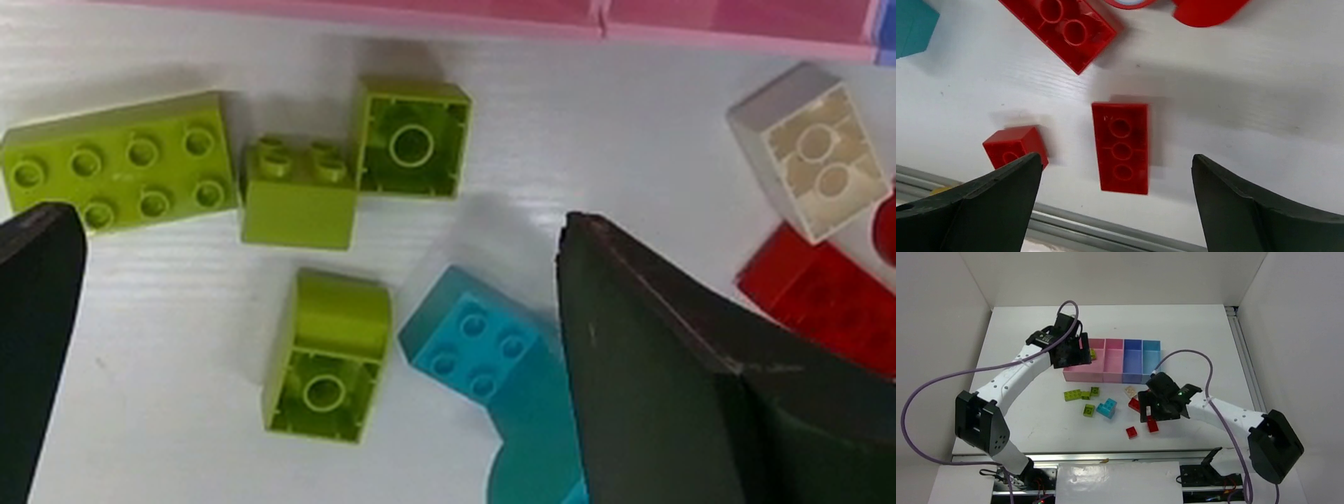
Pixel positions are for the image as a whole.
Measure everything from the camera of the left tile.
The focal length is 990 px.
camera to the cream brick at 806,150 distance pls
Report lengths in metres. The cream brick at 806,150 sits about 0.313 m away.
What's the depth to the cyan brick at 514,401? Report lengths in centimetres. Looks like 31.3 cm.
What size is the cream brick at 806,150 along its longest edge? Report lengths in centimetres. 5.3 cm end to end.
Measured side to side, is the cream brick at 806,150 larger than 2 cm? Yes.
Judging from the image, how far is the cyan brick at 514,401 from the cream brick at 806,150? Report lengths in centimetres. About 12.3 cm.
